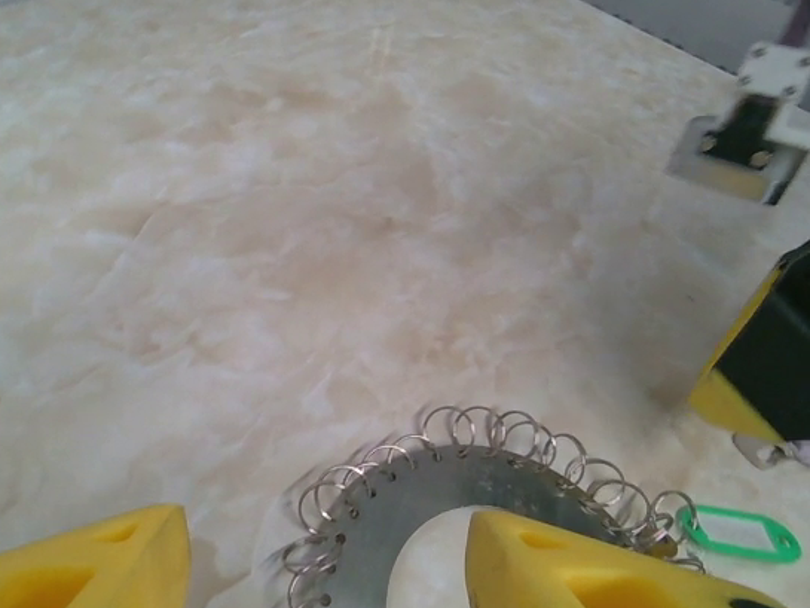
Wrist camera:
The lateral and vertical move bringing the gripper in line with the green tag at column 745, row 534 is 18.0 cm right and 11.9 cm down.
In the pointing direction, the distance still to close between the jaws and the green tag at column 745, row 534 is 11.6 cm.
